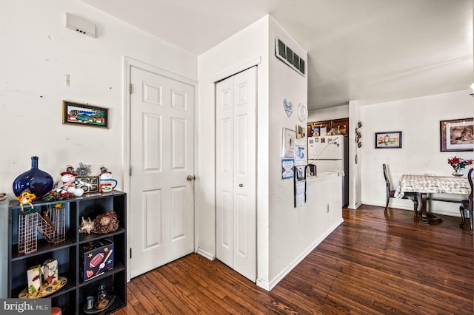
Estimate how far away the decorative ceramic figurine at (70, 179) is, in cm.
144.7
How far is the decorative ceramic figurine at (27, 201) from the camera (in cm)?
118.2
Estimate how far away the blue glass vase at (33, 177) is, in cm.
130.3
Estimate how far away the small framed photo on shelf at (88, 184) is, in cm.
160.5
